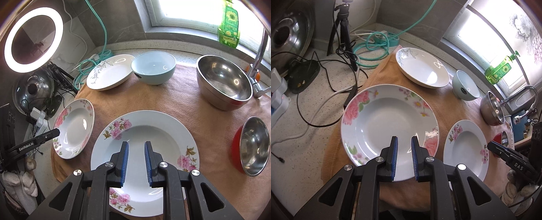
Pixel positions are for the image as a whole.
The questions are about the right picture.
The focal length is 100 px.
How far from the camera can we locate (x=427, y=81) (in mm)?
291

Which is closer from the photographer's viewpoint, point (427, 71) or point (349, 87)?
point (349, 87)

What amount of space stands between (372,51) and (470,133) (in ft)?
1.416

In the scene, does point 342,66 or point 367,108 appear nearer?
point 367,108

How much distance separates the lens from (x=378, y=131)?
0.626 ft

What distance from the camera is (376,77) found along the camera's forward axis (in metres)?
0.228

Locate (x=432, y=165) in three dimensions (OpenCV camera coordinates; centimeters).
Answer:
(2.1, 4.1, 7.1)

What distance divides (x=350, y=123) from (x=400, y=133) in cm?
9.8

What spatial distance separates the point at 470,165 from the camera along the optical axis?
0.716 feet

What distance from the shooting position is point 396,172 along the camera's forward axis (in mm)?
149

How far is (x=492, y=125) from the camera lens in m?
0.296

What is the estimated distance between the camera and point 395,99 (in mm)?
215

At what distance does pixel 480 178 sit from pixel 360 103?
0.361 m

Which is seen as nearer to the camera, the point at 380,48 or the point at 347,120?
the point at 347,120

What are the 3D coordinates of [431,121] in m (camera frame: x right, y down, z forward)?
(0.056, 0.018, 0.209)

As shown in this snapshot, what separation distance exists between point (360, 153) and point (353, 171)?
0.285 feet

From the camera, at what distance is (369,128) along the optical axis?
185mm
